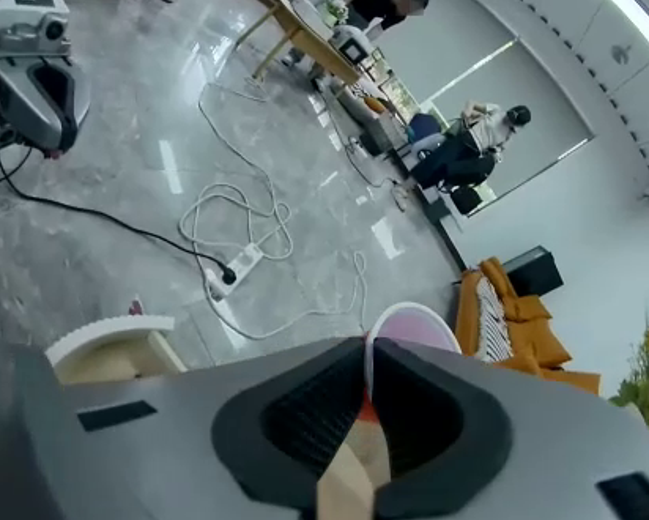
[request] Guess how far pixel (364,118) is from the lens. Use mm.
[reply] 2532
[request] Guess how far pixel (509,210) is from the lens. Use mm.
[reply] 2478
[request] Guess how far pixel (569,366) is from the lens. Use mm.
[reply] 1035
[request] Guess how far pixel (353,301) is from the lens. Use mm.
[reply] 1026
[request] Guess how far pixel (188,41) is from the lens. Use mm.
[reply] 917
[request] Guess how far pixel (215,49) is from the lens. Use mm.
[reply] 1071
